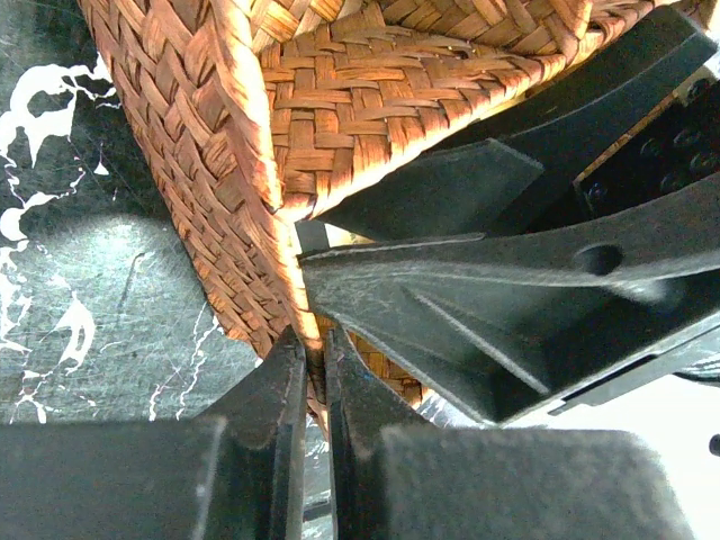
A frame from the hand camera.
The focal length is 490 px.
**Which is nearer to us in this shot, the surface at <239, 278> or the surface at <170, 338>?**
The surface at <239, 278>.

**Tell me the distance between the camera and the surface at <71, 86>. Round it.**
12 cm.

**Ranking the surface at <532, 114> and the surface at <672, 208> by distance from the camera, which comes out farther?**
The surface at <532, 114>.

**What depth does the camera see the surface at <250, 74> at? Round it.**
8 cm.

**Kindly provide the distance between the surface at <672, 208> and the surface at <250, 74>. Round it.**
9 cm.

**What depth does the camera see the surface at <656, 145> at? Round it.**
14 cm.

